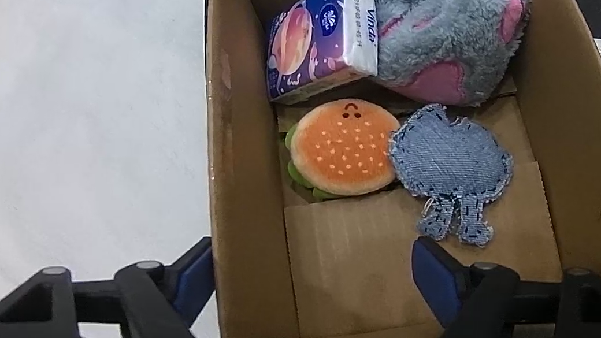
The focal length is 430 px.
the white cloth distance from lens (centimeters): 34
the denim toy distance from lens (centimeters): 20
the open cardboard box distance from lens (centimeters): 15
the burger plush distance from lens (centimeters): 21
the blue tissue pack distance from lens (centimeters): 20
distance between the open cardboard box at x=584, y=80 and the blue tissue pack at x=318, y=39 (centimeters): 12
the burger plush width (centimeters): 5
